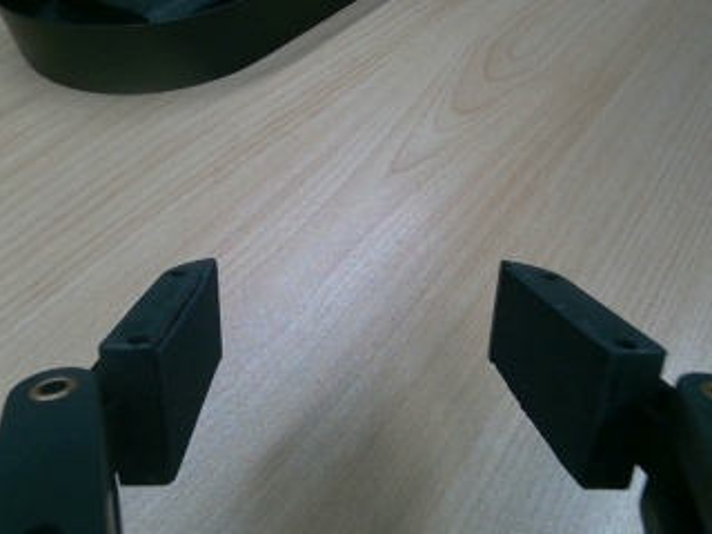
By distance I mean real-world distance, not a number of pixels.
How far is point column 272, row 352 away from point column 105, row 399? 7.4 centimetres.
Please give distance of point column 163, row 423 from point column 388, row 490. 6.9 centimetres.
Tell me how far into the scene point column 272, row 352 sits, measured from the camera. 13.8 centimetres.
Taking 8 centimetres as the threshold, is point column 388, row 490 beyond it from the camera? Yes.
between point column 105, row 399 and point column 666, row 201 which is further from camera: Point column 666, row 201.
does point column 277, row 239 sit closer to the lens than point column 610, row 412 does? No.
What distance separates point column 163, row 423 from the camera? 6.7 centimetres.
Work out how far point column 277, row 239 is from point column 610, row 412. 11.4 centimetres.
